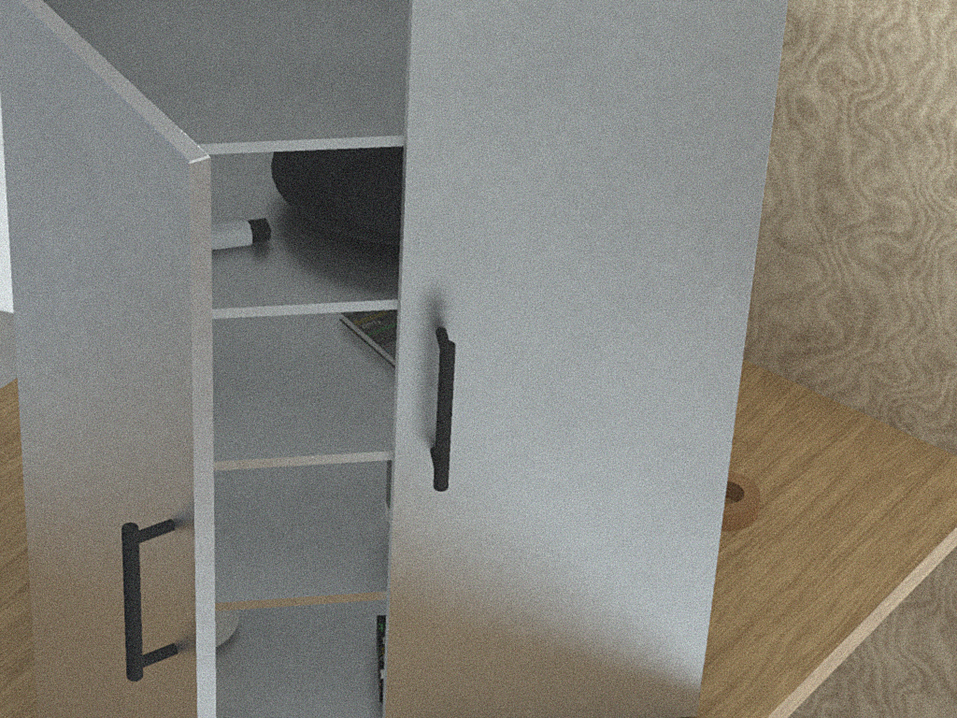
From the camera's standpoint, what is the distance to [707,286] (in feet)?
6.550

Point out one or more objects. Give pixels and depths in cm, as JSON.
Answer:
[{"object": "plug", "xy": [239, 233], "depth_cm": 201.4}]

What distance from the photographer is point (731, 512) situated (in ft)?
7.970

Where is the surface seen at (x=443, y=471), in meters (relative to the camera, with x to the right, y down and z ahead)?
(-0.025, 0.080, 2.012)

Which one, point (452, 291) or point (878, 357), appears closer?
point (452, 291)

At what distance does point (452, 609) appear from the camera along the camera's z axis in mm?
2138

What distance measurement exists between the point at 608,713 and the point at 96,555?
49.0cm

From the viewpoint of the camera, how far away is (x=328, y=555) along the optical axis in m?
2.168

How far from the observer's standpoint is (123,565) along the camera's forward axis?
1.793m

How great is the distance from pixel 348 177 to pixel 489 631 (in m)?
0.363

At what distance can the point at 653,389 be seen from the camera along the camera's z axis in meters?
2.044

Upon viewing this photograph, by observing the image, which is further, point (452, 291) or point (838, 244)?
point (838, 244)

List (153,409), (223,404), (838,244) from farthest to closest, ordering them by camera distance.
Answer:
(838,244), (223,404), (153,409)

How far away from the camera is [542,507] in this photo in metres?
2.093

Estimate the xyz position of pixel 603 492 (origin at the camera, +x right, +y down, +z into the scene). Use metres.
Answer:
(0.092, 0.098, 2.093)

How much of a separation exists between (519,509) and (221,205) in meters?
0.312

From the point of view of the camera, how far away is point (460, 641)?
215.9 cm

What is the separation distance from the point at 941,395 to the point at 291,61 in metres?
0.806
